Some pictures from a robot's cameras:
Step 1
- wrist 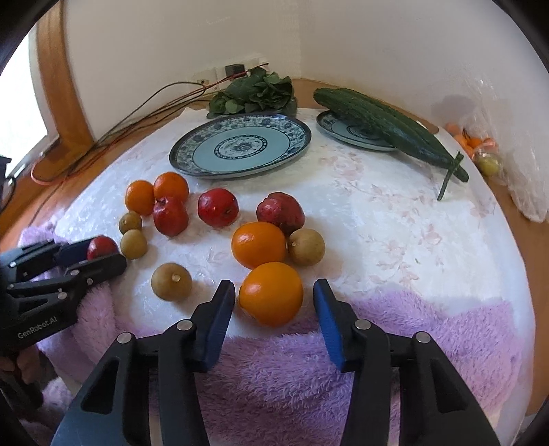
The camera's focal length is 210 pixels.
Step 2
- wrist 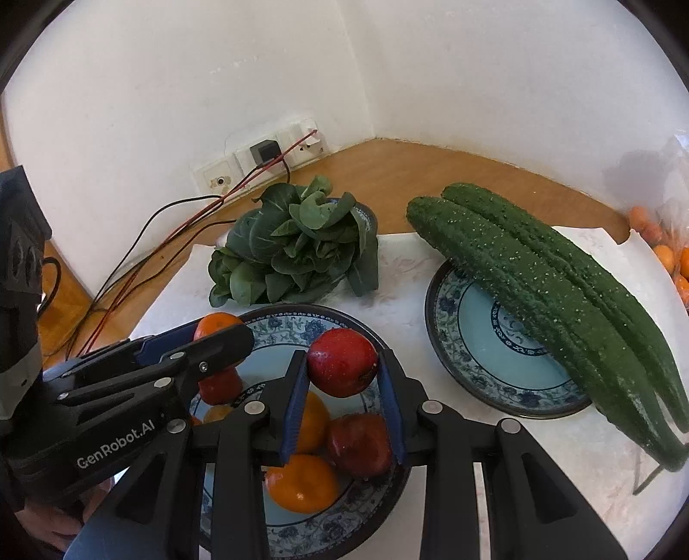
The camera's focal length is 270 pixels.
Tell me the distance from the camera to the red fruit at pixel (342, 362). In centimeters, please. 10.5 cm
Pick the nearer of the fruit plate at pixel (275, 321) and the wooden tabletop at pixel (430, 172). the fruit plate
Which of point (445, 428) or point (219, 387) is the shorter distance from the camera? point (445, 428)
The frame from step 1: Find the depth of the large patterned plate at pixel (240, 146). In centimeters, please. 25.0 cm
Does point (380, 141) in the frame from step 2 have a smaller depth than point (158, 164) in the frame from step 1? no
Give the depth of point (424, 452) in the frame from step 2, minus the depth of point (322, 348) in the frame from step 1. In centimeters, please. -3.6 cm
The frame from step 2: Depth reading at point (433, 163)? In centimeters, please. 38.8 cm
